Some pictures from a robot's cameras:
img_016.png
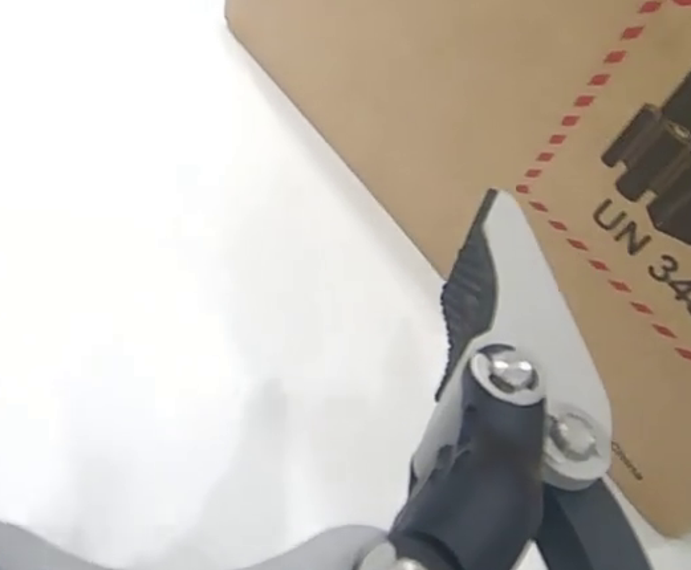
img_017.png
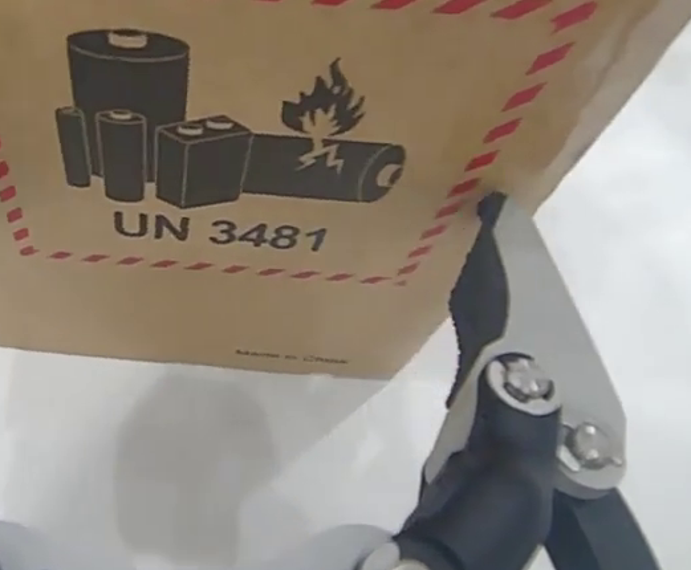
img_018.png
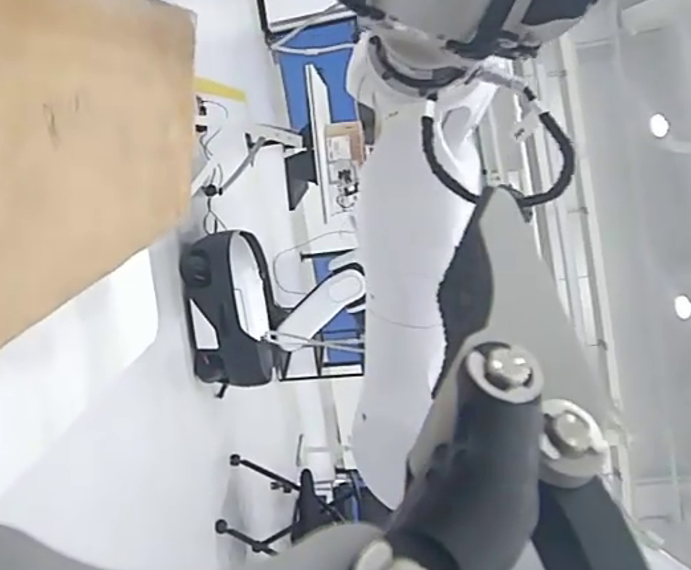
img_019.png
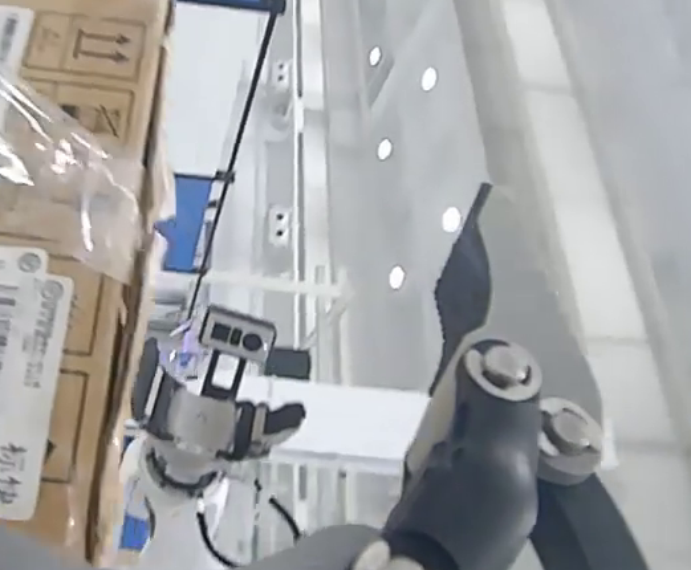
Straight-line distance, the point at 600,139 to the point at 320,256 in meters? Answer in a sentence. The point at 600,139 and the point at 320,256 are 3.231 meters apart.
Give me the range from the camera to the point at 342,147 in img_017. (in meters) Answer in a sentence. The camera sees the point at 342,147 in img_017 at a depth of 0.115 meters.
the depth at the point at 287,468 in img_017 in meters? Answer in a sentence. The camera is separated from the point at 287,468 in img_017 by 0.206 meters.
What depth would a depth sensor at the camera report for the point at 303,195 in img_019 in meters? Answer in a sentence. From the lens, the point at 303,195 in img_019 is about 8.106 meters away.
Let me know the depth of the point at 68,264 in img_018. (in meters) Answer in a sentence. Relative to the camera, the point at 68,264 in img_018 sits at a depth of 0.192 meters.
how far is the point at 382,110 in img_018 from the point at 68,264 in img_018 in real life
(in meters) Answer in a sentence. The distance from the point at 68,264 in img_018 to the point at 382,110 in img_018 is 0.294 meters.
